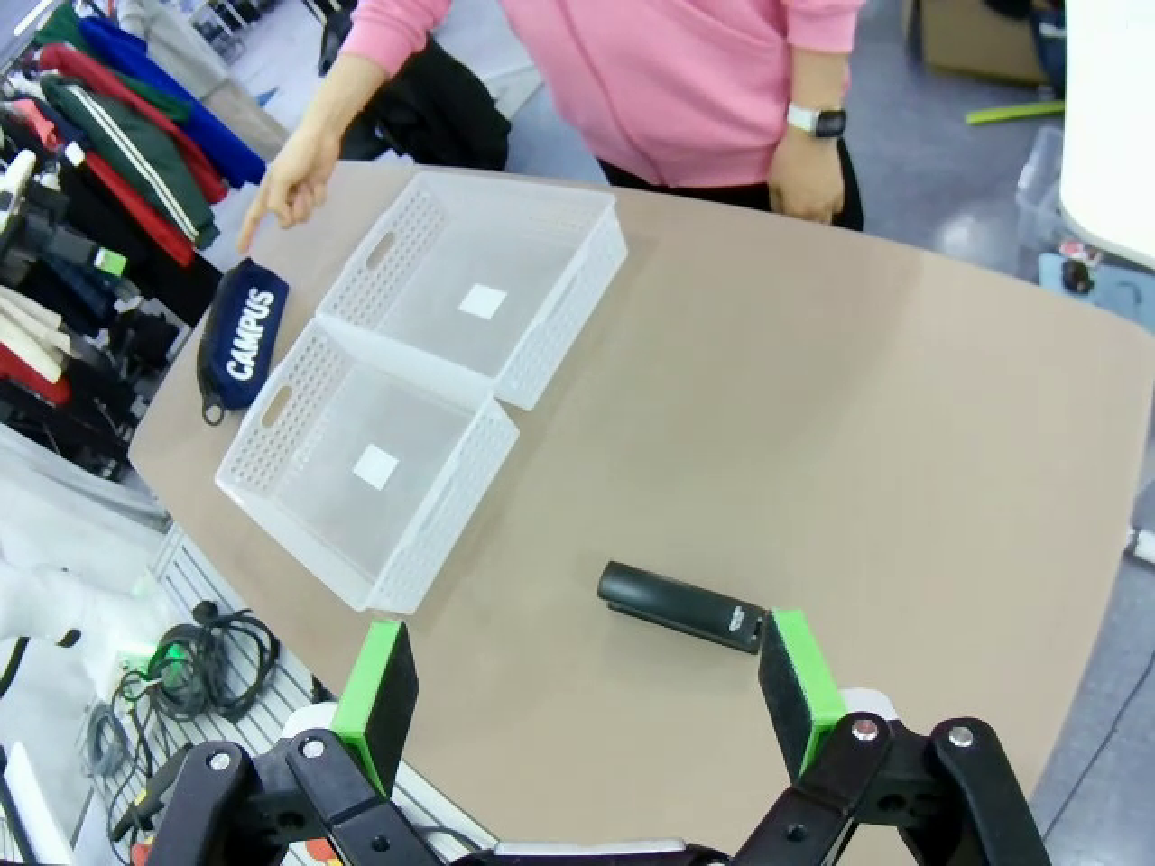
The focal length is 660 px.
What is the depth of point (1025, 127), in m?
1.50
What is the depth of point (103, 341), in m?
2.67
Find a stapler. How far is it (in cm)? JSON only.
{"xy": [684, 608], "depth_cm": 42.5}
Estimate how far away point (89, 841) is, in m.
0.78
